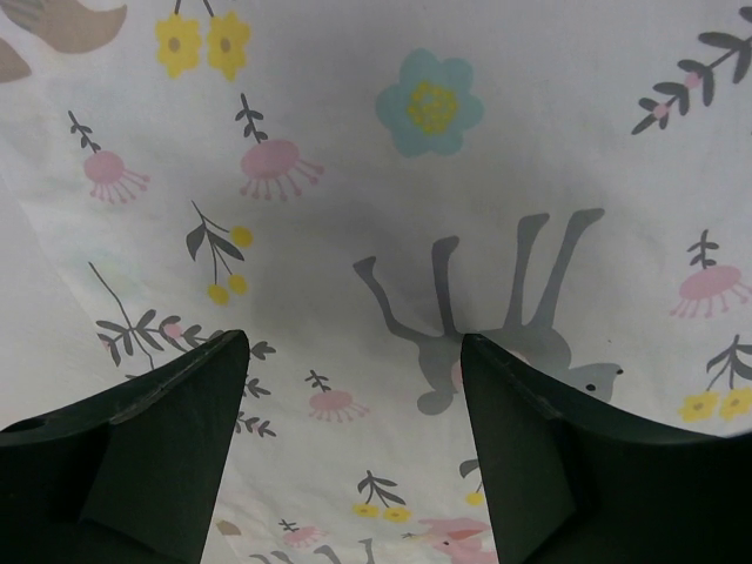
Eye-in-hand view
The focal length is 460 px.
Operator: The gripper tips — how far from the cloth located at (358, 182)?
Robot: 5.1 centimetres
